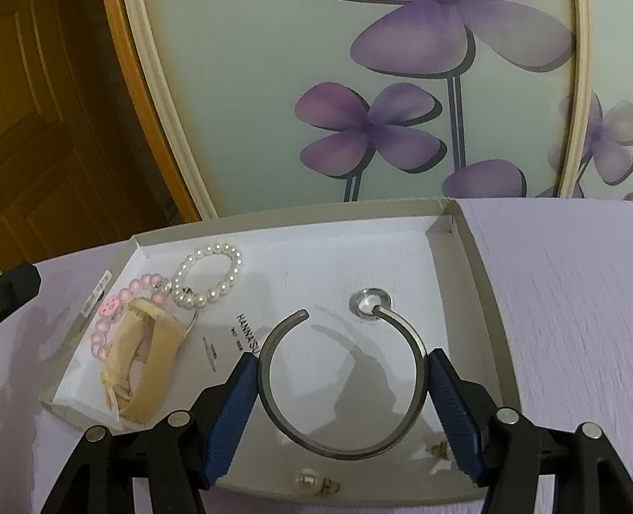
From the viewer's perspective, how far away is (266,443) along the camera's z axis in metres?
0.132

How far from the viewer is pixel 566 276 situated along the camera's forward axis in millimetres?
161

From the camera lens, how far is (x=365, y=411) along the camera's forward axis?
5.31 inches

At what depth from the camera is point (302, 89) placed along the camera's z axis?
499 mm

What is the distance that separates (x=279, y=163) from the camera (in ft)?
1.995

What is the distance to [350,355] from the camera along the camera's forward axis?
6.33 inches

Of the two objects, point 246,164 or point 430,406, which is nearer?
point 430,406

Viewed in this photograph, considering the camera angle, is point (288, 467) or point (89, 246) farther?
point (89, 246)

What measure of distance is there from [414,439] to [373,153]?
0.537 metres

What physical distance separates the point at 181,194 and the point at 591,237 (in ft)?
2.350

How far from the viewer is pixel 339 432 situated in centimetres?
12.9

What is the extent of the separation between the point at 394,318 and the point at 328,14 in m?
0.510

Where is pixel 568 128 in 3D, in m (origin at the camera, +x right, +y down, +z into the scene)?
(0.503, -0.277, 0.435)

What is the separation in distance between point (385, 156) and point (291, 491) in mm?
566

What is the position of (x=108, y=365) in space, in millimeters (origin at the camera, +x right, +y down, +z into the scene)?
(-139, 68, 161)

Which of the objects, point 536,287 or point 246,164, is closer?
point 536,287

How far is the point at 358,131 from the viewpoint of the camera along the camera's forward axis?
542mm
